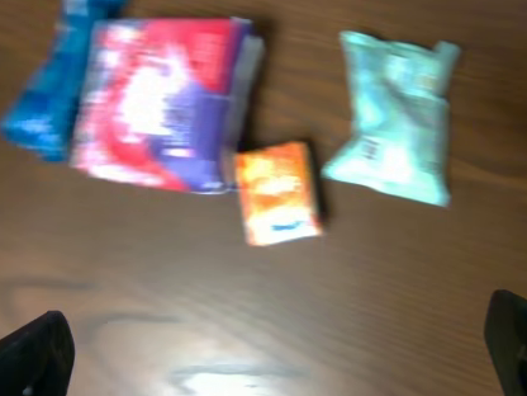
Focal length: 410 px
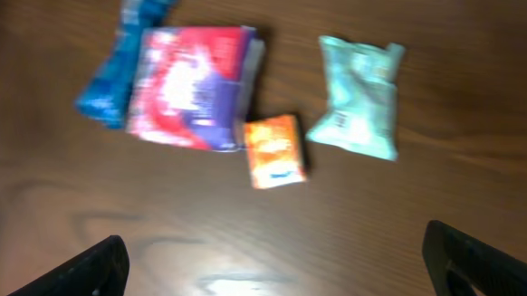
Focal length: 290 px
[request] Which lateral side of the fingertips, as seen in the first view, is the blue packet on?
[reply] Right
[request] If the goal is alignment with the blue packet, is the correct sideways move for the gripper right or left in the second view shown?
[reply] Right
